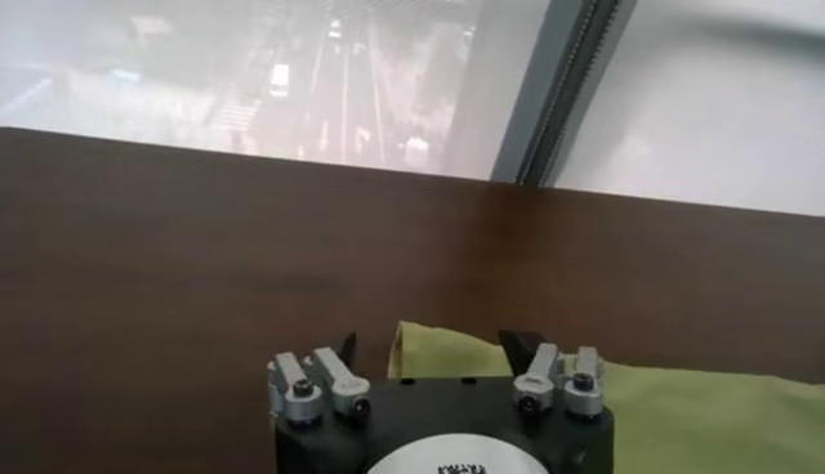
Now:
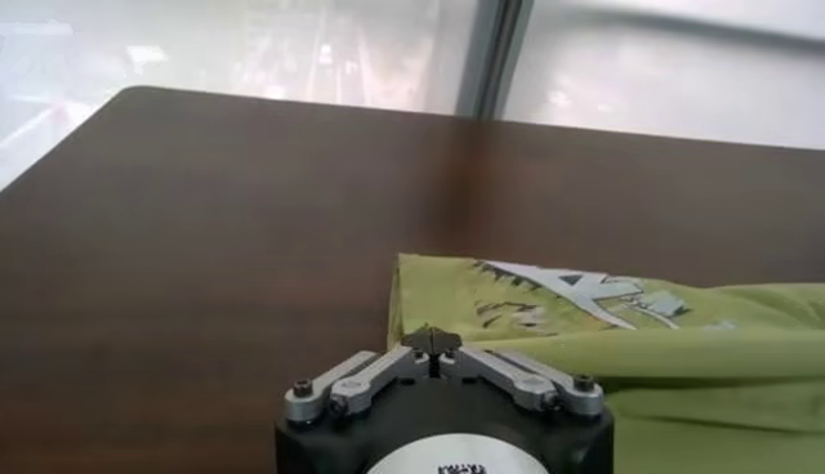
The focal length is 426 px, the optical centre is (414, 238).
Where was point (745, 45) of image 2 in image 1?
out of view
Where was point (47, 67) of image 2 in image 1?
out of view
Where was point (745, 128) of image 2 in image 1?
out of view
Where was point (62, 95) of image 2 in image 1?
out of view
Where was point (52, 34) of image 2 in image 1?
out of view
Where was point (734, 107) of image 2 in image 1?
out of view
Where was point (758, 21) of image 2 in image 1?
out of view
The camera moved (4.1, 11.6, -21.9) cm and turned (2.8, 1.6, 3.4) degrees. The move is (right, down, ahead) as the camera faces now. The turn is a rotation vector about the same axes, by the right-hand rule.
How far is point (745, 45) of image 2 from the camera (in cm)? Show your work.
In image 1: out of view, so can't triangulate
Estimated depth: about 78.3 cm
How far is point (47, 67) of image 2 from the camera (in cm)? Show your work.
In image 1: out of view, so can't triangulate
Estimated depth: about 63.9 cm
